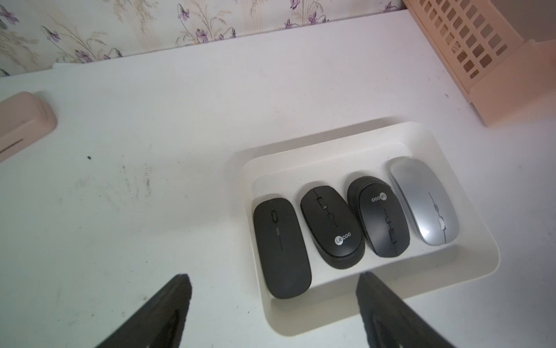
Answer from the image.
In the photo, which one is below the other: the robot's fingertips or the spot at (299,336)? The spot at (299,336)
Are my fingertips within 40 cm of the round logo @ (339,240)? Yes
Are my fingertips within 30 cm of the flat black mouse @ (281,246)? Yes
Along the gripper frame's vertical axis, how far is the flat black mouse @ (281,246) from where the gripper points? Down: 10.0 cm
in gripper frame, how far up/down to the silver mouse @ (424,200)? Down: 6.0 cm
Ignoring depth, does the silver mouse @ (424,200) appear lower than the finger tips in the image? No
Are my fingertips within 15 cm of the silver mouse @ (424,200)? No
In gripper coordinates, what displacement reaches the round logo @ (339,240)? Right: 7.9 cm, down: 9.0 cm and forward: 11.5 cm
